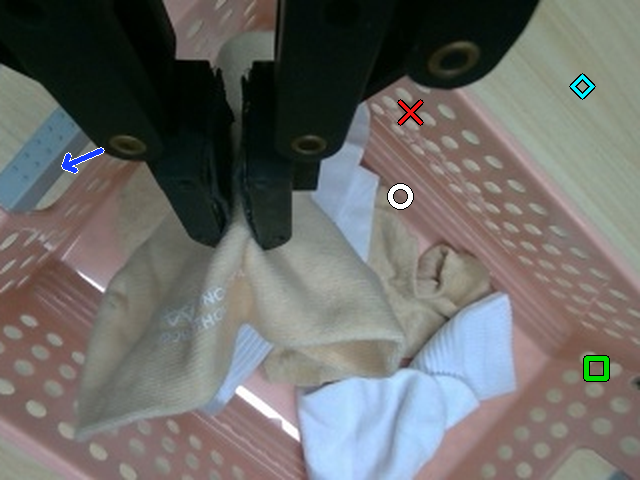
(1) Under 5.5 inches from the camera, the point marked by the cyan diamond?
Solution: No.
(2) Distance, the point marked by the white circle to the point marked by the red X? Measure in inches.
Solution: 2.4 inches.
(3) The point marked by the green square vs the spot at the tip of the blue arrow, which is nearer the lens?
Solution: The spot at the tip of the blue arrow.
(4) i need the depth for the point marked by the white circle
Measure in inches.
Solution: 9.9 inches.
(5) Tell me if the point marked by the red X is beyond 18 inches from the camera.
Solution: No.
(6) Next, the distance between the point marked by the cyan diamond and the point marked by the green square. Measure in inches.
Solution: 6.4 inches.
